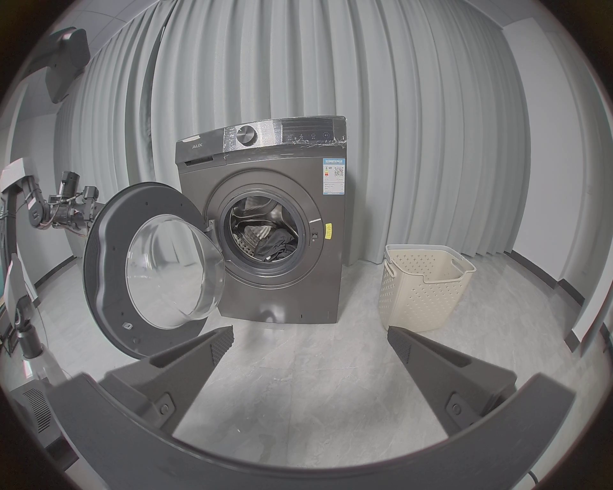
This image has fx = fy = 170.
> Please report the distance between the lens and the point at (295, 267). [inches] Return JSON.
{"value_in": 24.2}
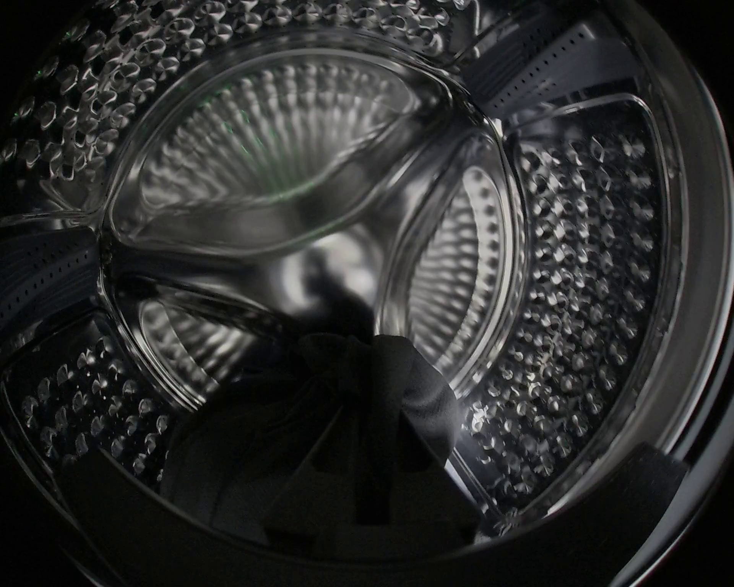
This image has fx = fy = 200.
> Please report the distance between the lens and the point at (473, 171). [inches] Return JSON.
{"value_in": 7.3}
